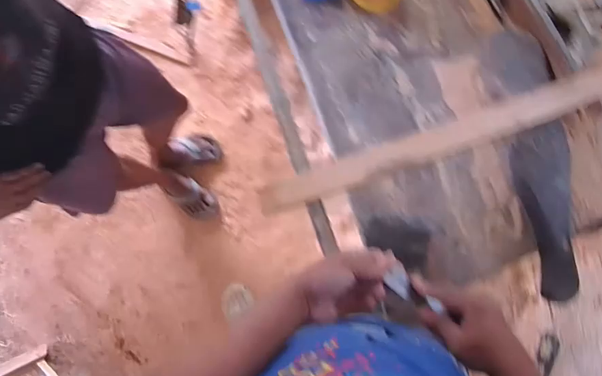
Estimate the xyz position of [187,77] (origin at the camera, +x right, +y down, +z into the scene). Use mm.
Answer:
(-440, -432, 1561)

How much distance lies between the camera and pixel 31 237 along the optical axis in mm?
1440

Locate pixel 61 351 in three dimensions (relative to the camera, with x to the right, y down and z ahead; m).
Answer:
(-0.909, 0.646, 1.344)

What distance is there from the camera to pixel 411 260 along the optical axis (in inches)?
23.27

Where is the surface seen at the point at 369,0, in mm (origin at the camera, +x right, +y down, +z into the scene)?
(118, -307, 640)

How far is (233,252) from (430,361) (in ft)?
3.563

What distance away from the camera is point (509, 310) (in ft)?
4.405

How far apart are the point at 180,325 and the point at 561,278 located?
47.73 inches

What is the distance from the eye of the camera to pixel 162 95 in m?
0.924

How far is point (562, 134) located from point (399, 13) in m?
0.341

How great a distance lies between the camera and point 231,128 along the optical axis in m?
1.508

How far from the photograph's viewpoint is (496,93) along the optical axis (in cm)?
59.1

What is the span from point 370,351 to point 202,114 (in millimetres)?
1302

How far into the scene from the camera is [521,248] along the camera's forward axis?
575 millimetres

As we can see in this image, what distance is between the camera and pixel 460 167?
0.608 metres

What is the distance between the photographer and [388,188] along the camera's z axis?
61.1cm

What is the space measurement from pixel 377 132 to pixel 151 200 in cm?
104.5

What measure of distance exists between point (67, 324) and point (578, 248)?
6.586 feet
